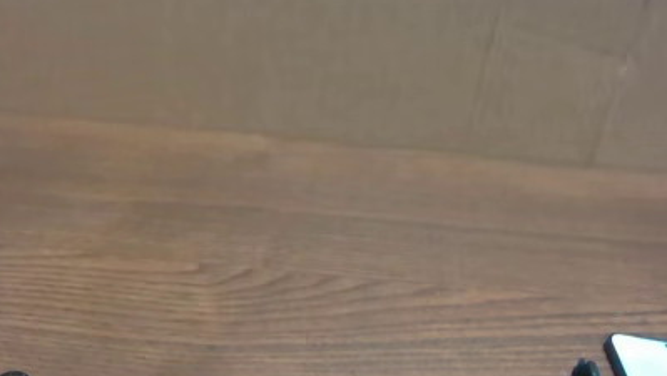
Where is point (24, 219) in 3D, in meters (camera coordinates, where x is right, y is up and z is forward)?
(-0.248, -0.025, 0.423)

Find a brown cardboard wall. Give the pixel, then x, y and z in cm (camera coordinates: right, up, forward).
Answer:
(271,10), at (-6.4, 18.2, 56.6)

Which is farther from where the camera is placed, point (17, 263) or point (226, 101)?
point (226, 101)

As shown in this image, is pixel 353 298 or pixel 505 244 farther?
pixel 505 244

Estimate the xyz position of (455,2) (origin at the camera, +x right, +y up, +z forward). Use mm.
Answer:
(123, 187, 563)

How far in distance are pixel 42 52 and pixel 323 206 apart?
364 millimetres

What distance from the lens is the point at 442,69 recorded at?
0.593 meters

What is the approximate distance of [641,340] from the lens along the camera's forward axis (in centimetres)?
36.1

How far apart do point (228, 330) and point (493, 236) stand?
0.253m

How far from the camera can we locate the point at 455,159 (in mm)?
613

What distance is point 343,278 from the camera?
0.400m

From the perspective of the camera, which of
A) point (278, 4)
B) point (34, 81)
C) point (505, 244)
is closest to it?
point (505, 244)

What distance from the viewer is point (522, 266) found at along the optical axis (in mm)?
439

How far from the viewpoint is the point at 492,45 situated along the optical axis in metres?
0.583

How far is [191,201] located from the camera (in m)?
0.476

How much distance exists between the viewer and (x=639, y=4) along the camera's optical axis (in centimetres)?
56.6

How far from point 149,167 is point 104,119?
0.140m

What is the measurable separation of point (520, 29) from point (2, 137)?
1.805 feet
